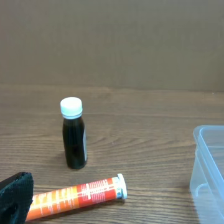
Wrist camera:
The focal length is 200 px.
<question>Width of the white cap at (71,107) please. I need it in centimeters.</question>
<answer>Around 2.9 cm, I'd say.</answer>
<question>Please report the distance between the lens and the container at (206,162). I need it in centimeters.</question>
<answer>Roughly 21.1 cm.</answer>
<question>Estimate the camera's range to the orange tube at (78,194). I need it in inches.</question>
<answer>About 10.0 in from the camera.</answer>
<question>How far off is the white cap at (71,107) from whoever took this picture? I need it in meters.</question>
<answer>I'd estimate 0.280 m.</answer>
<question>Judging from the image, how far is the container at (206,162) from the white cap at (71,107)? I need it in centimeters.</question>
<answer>Around 18.5 cm.</answer>
